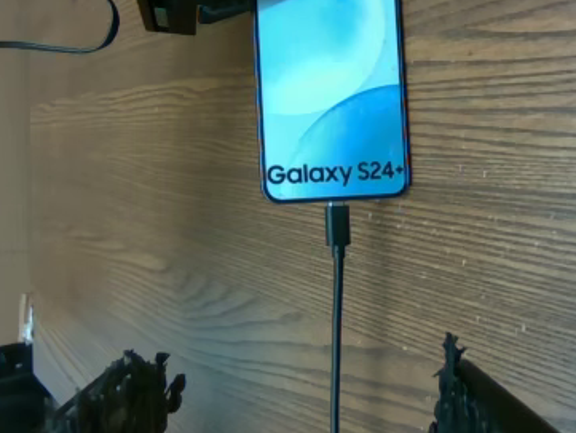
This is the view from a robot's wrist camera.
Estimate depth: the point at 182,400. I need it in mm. 466 mm
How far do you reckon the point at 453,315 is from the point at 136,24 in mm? 414 mm
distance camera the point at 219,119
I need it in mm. 399 mm
